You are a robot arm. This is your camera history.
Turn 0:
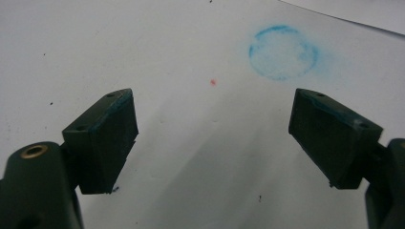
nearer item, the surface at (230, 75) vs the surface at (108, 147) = surface at (108, 147)
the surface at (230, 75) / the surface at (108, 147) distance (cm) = 10
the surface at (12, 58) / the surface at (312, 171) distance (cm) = 28
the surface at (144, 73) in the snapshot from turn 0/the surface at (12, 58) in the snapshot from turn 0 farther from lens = surface at (12, 58) in the snapshot from turn 0
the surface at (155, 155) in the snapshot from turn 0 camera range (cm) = 13
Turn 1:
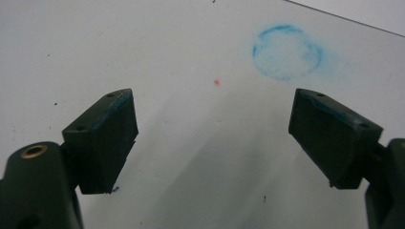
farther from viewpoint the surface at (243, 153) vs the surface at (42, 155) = surface at (243, 153)
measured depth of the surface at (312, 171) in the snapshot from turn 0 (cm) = 11
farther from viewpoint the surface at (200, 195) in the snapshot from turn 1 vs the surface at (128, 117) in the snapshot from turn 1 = surface at (200, 195) in the snapshot from turn 1
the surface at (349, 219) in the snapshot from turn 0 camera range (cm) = 10
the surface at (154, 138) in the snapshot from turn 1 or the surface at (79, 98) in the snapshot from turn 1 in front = surface at (154, 138) in the snapshot from turn 1
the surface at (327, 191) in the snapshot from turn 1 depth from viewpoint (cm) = 10
